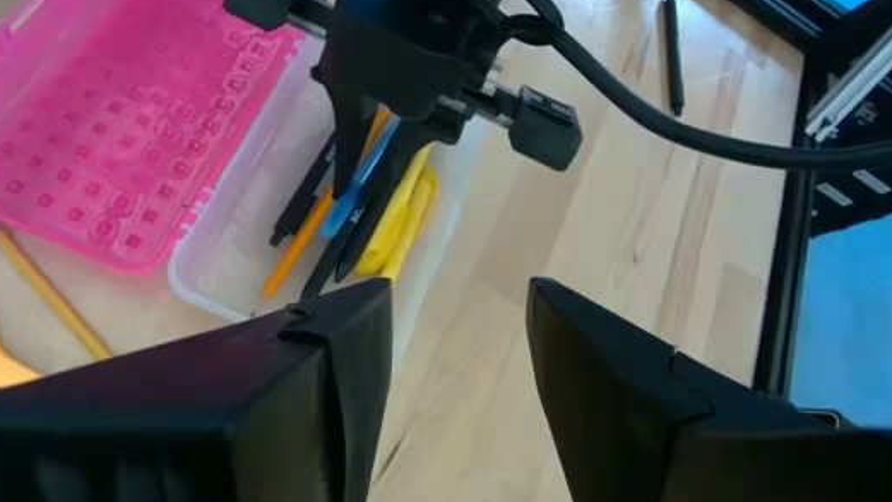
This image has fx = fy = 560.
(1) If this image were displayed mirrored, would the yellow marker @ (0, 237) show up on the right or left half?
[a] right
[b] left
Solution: a
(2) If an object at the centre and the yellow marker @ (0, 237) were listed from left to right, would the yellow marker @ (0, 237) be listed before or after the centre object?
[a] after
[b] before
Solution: b
